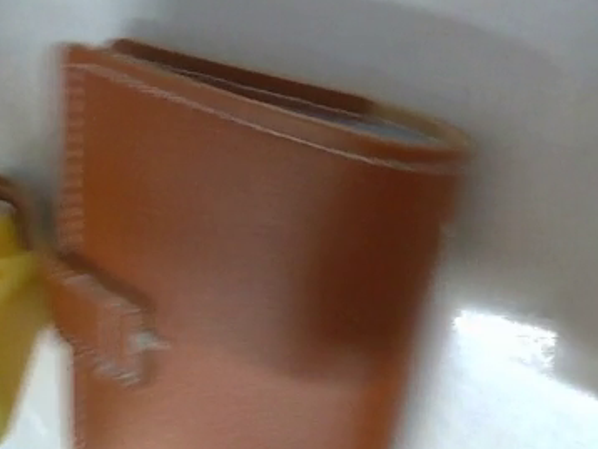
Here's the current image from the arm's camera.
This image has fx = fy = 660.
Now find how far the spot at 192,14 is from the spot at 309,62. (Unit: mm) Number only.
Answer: 27
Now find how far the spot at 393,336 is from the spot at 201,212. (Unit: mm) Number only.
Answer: 37
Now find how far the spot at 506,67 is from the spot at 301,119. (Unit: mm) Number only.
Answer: 33
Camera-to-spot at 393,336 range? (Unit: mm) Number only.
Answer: 105
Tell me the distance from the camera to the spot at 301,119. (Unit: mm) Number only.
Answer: 95
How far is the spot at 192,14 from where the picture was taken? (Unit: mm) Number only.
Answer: 128
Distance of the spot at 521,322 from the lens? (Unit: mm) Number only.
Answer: 109
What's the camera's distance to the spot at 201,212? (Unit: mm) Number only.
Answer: 107
